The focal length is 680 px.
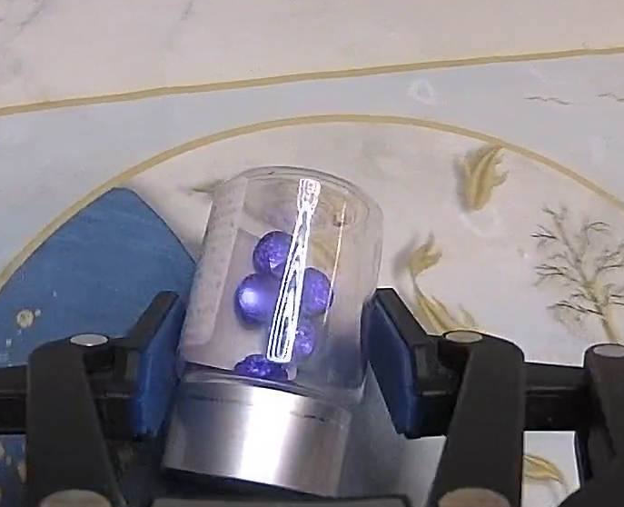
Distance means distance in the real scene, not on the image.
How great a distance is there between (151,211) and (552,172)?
144 mm

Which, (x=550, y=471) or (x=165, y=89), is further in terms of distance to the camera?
(x=165, y=89)

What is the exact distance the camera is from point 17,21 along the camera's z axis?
258 mm

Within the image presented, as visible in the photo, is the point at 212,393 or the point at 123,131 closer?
the point at 212,393

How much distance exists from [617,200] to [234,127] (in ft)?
0.470

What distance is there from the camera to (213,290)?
13.9 cm

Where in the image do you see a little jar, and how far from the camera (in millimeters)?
(283,303), 135 millimeters

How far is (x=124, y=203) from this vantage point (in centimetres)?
21.1

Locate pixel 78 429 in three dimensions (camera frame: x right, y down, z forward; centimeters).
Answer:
(-2.8, 2.2, 7.9)

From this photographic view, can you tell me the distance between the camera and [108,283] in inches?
7.61

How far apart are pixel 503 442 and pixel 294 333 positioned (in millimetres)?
63

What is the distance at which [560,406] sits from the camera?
0.097 meters

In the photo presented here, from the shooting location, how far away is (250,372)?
0.129 meters

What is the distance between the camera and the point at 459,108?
254 millimetres

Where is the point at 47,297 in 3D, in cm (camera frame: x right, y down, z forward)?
(-7.6, 1.4, 18.8)

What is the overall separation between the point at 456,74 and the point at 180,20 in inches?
4.60

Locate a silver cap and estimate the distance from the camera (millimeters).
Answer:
(252, 435), 124 millimeters

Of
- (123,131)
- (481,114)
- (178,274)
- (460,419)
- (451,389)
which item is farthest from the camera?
(481,114)

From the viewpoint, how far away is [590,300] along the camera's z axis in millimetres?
208
